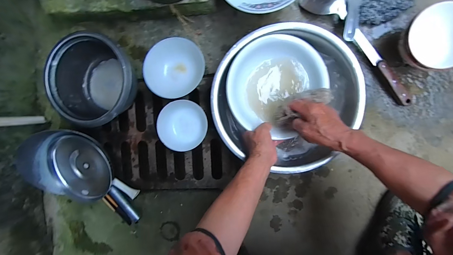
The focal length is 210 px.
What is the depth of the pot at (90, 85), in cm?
54.6
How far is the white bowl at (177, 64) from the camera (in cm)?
54.3
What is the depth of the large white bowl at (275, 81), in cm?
48.3
